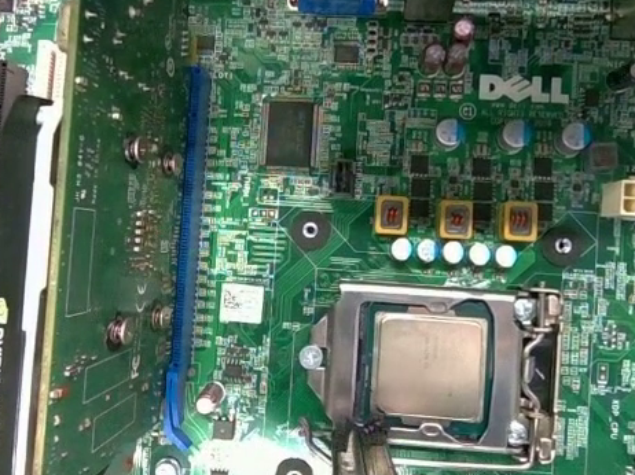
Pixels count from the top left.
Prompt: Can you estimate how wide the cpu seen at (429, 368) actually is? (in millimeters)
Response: 32 mm.

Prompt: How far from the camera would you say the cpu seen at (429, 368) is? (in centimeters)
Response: 15.7 cm.

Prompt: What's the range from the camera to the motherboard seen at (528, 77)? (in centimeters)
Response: 16.3 cm.

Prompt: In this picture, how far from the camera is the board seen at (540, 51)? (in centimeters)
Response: 16.3 cm.

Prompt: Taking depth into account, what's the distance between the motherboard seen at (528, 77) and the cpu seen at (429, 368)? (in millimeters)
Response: 92 mm.

